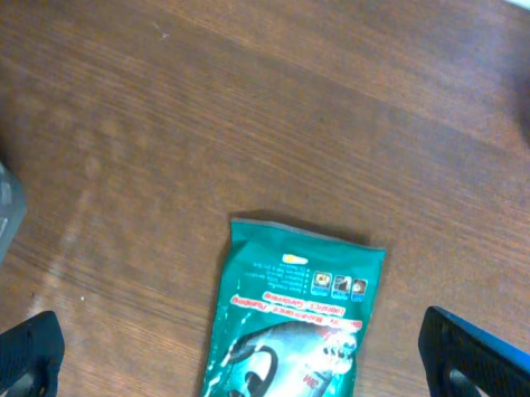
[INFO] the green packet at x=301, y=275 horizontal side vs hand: right
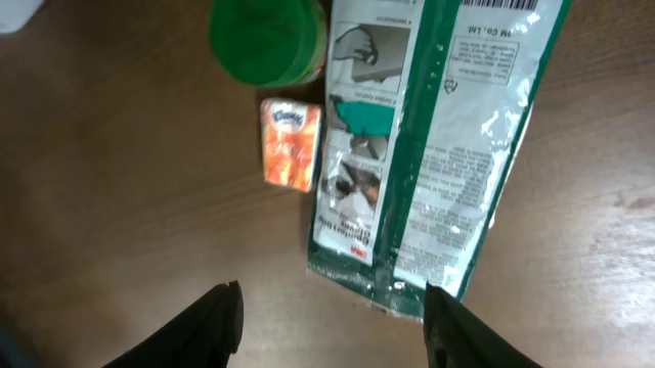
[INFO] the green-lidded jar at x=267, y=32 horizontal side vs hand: left
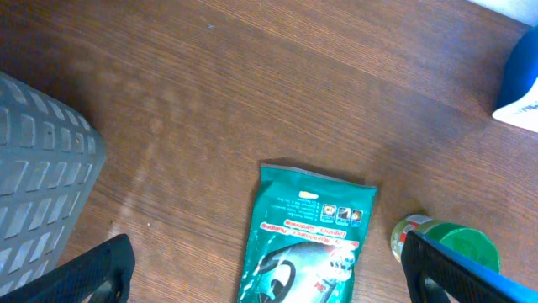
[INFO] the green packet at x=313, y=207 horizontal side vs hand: right
